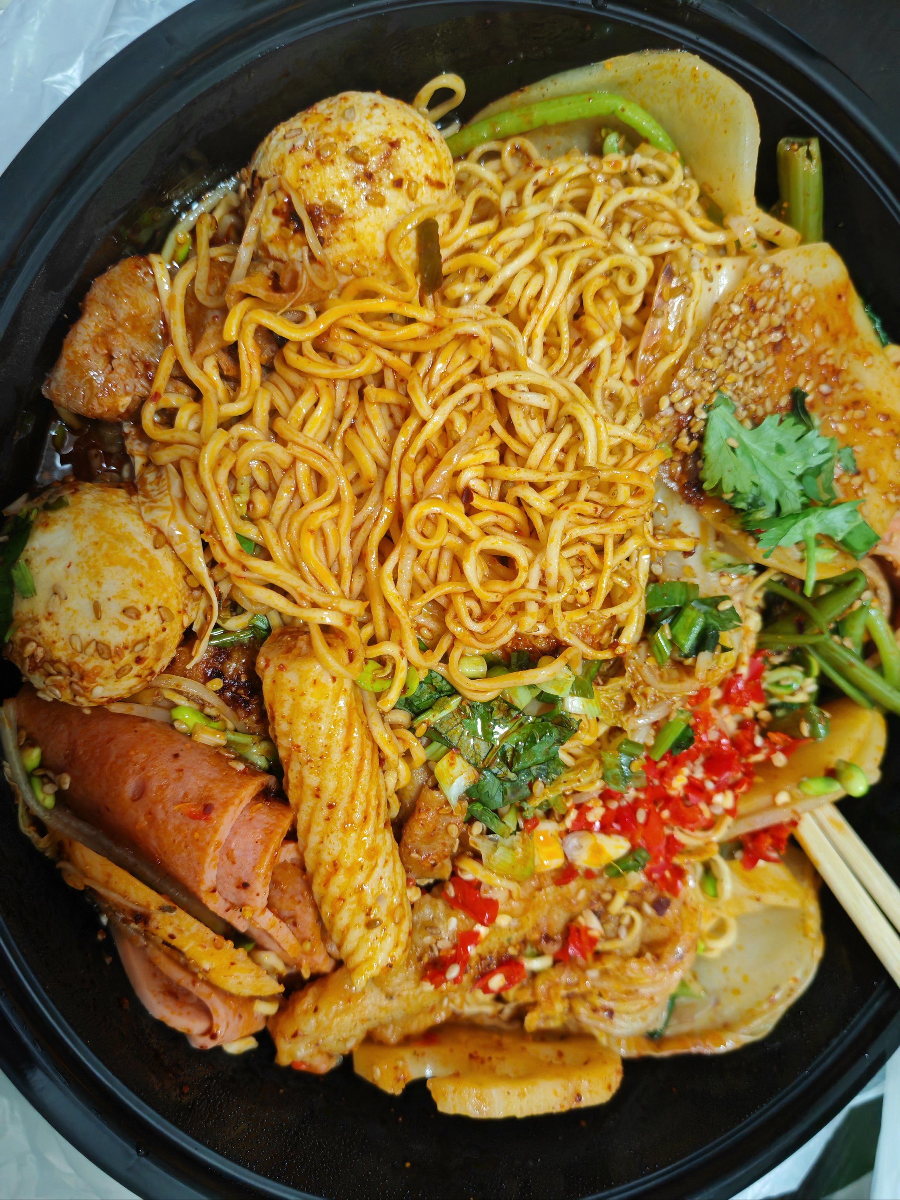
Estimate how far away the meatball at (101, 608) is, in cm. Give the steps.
Opposite edges: (89, 483), (89, 707)
True span ≈ 3.9 cm
Apparent span = 707 - 483 = 224 px
Focal length ≈ 940 px
Distance from the camera = focal length · true span / apparent span = 940 · 3.9 / 224 = 16.4 cm
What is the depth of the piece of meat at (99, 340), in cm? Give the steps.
Opposite edges: (147, 258), (77, 413)
True span ≈ 3.2 cm
Apparent span = √((147 - 77)² + (413 - 258)²) = 170 px
Distance from the camera = focal length · true span / apparent span = 940 · 3.2 / 170 = 17.7 cm
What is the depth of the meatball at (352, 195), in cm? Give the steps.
Opposite edges: (250, 172), (453, 172)
True span ≈ 3.7 cm
Apparent span = 453 - 250 = 203 px
Distance from the camera = focal length · true span / apparent span = 940 · 3.7 / 203 = 17.1 cm
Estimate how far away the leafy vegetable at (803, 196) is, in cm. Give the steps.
Opposite edges: (798, 137), (803, 243)
True span ≈ 2.3 cm
Apparent span = √((803 - 798)² + (243 - 137)²) = 106 px
Distance from the camera = focal length · true span / apparent span = 940 · 2.3 / 106 = 20.4 cm
